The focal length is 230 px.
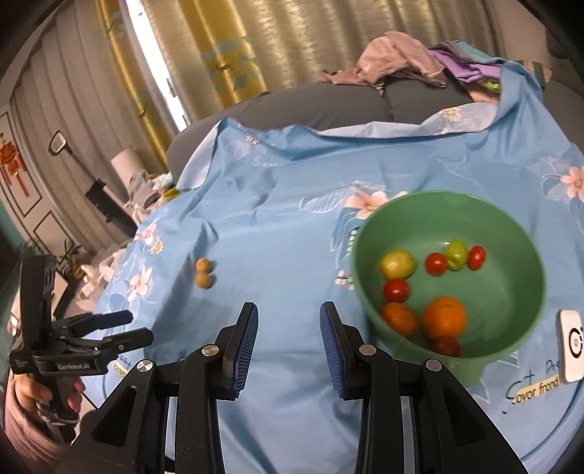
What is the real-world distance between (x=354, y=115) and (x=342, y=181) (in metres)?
0.250

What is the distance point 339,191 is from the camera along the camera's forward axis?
1.171 feet

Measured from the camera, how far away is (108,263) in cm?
67.0

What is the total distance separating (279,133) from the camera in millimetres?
541

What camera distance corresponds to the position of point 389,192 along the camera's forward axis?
35.8 cm

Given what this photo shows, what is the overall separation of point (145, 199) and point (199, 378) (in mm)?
852

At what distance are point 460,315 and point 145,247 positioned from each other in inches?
24.17

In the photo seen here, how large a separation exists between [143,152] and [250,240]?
121.7 cm

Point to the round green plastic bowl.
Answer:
[511,233]

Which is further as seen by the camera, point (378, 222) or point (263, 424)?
point (378, 222)

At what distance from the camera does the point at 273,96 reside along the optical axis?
0.576 meters

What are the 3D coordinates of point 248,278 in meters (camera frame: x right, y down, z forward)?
(-0.064, 0.042, 0.327)

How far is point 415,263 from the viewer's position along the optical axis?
0.234 m

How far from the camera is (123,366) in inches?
9.84

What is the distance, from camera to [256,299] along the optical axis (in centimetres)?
29.4

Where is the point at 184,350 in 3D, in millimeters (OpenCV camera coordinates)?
(-140, 132, 251)

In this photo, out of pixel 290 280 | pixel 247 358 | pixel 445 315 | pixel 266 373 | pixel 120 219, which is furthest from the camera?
pixel 120 219

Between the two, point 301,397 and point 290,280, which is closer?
point 301,397
